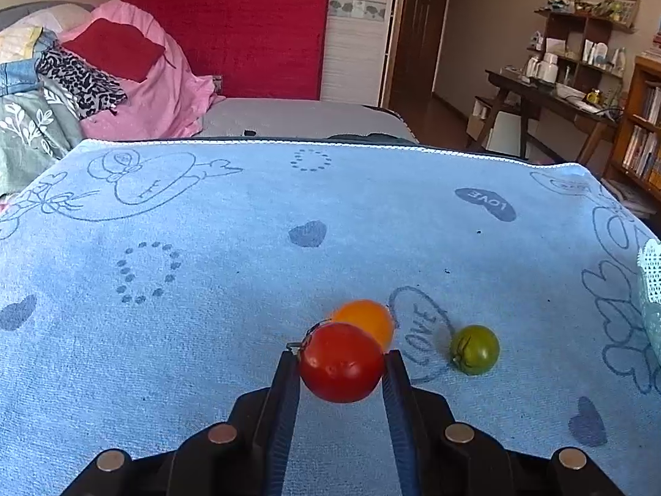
### If you covered the left half of this photo with your hand, would most of the blue cloth at <142, 288> still be visible?
A: no
B: yes
A

### Which side of the frame, right or left, is free of the blue cloth at <142, 288>?
A: right
B: left
A

